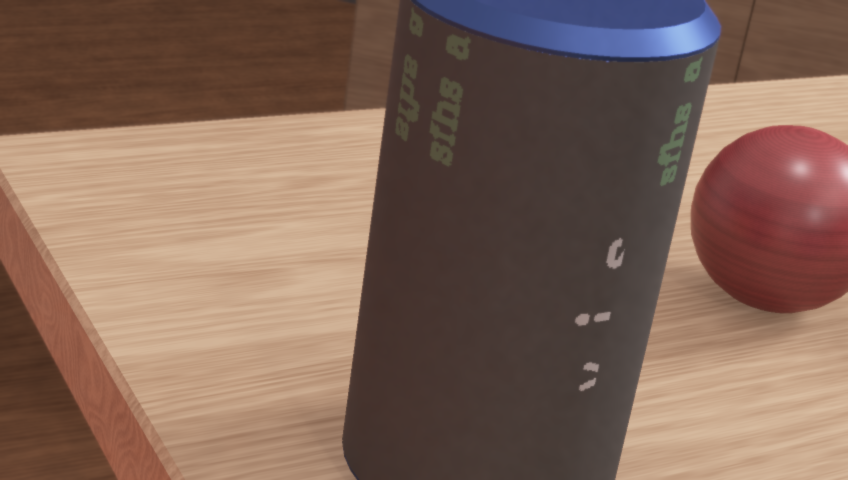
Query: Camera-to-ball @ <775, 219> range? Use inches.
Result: That's 16.2 in.
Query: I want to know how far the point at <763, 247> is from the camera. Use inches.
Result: 16.3 in or so.
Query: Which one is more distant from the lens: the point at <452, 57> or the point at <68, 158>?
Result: My answer is the point at <68, 158>.
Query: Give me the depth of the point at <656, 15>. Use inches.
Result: The depth is 11.2 in.
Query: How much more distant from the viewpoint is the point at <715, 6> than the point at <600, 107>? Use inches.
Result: 44.1 in more distance.
